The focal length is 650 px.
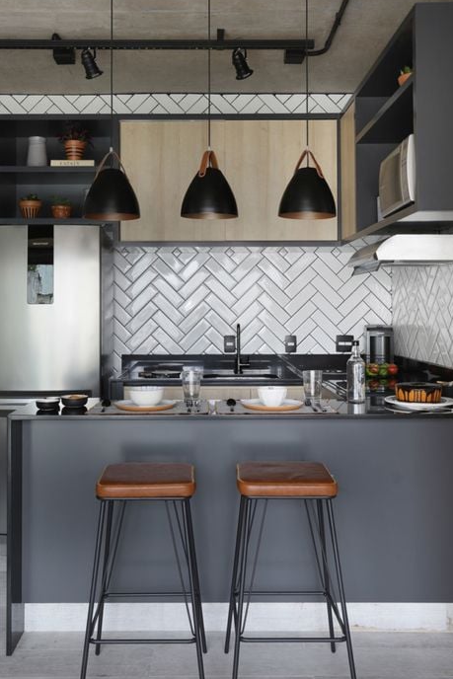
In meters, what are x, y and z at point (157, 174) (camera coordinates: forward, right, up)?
(4.36, -0.47, 1.13)

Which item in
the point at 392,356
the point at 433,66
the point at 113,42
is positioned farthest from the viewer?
the point at 392,356

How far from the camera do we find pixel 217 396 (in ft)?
13.6

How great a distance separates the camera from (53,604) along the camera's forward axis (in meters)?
2.80

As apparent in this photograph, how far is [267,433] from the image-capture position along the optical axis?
2.81 m

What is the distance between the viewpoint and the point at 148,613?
2798mm

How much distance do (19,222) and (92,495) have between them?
2.14 meters

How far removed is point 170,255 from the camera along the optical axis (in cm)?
478

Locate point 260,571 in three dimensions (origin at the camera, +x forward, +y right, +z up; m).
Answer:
(2.79, 0.14, -0.98)

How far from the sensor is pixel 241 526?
2.42 m

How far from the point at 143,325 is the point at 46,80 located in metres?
1.86

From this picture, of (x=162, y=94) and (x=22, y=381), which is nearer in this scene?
(x=22, y=381)

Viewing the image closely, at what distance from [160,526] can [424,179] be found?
5.96ft

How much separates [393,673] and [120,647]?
42.1 inches

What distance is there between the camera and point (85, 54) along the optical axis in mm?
3697

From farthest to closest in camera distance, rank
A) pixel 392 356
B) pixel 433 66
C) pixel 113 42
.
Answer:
pixel 392 356
pixel 113 42
pixel 433 66

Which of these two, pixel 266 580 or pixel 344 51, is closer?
pixel 266 580

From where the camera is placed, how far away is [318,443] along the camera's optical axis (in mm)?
2810

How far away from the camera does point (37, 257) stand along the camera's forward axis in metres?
4.01

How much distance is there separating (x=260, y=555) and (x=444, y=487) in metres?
0.83

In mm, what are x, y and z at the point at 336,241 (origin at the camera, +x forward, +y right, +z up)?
(4402, 746, 670)

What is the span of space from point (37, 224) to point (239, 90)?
181 centimetres
